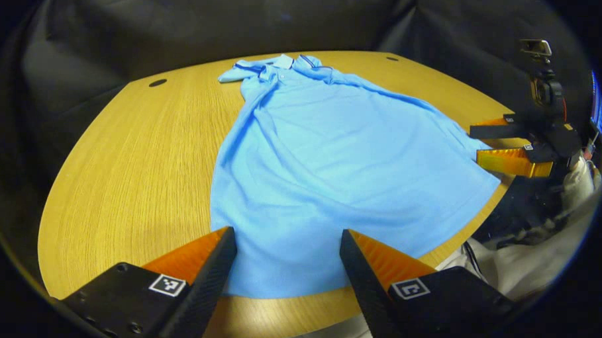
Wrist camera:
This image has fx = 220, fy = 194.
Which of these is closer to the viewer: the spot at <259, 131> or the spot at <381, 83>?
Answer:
the spot at <259, 131>
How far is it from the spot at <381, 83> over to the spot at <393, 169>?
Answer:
31.8 centimetres
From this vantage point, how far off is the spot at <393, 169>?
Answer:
21.0 centimetres
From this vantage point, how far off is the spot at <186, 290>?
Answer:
6.6 centimetres
